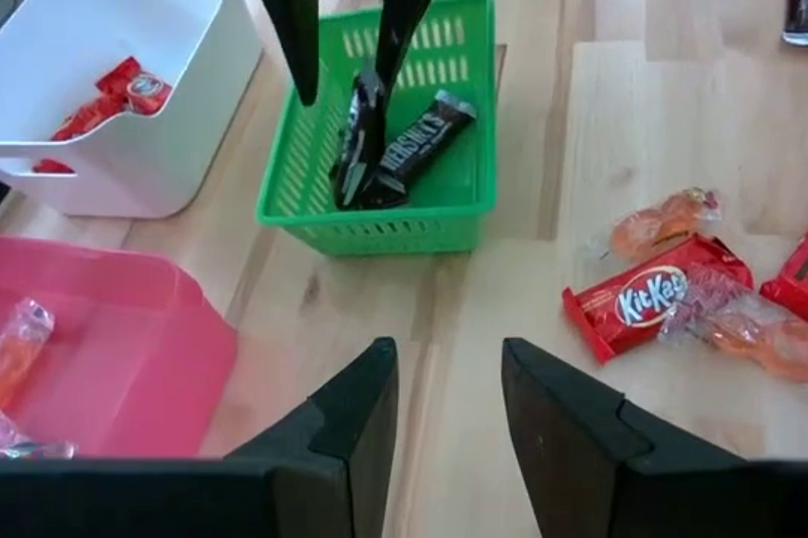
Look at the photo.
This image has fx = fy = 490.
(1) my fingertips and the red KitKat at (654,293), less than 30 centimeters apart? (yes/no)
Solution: yes
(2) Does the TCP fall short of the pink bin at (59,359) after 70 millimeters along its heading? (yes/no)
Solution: yes
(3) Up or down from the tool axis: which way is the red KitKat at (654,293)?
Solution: down
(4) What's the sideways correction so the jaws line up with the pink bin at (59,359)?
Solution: left by 0.216 meters
